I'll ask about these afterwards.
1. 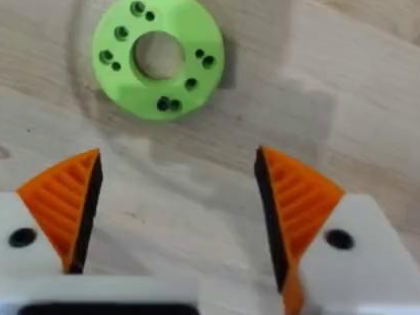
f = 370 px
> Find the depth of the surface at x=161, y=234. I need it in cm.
33.2
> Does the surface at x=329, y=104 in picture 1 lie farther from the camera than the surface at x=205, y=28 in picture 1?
yes
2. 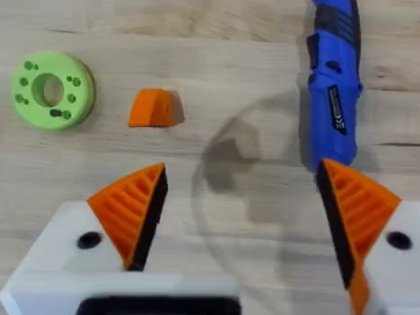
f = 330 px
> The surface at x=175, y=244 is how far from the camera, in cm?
39.7
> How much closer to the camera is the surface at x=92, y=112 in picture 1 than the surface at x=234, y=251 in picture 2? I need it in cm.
11.4
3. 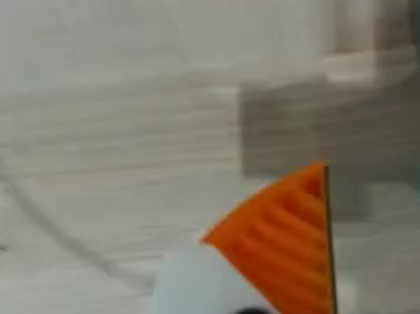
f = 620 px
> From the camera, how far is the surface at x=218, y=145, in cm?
30.3
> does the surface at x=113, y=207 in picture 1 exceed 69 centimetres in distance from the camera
no
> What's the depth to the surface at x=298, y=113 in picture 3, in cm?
29.4
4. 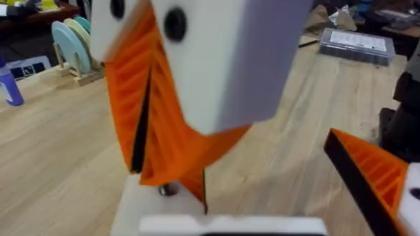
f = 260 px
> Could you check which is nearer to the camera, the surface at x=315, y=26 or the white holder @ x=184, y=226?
white holder @ x=184, y=226
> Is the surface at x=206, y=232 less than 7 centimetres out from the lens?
no
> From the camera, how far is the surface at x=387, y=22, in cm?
129.6
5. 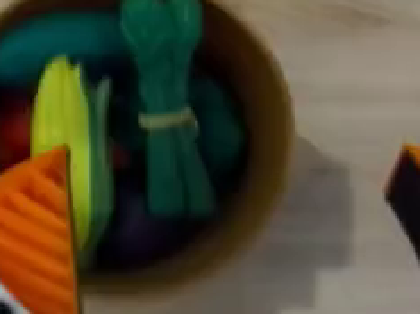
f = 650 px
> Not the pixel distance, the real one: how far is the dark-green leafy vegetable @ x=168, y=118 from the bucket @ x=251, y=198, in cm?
5.2
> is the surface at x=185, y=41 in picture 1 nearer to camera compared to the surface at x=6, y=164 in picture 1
yes
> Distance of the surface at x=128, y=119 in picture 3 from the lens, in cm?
31.0
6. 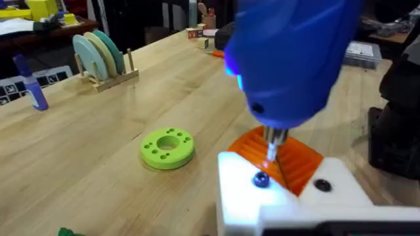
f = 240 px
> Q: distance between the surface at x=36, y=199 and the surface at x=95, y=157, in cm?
9.6
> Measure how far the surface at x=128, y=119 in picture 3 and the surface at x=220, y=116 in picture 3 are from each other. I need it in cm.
4.4
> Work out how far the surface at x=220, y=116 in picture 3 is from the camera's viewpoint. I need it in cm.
30.1
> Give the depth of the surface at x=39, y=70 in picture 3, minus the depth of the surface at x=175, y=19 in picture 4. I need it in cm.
22.7
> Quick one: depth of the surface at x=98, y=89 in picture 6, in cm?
57.1
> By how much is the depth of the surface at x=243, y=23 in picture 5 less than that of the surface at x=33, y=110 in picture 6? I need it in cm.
21.7
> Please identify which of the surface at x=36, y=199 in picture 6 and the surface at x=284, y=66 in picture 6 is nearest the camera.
surface at x=284, y=66 in picture 6
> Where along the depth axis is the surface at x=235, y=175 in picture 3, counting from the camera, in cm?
30.4
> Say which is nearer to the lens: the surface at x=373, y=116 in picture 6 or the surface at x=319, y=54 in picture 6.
surface at x=319, y=54 in picture 6
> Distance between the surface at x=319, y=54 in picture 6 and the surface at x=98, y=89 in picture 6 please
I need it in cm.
57.5
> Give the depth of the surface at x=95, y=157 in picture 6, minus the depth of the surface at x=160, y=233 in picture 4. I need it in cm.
29.9
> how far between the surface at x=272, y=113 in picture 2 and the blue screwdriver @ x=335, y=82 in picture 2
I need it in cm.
7.8
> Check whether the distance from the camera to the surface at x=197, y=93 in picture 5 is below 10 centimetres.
no
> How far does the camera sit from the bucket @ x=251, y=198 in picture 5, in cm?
30.1
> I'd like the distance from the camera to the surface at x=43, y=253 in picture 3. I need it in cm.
32.9
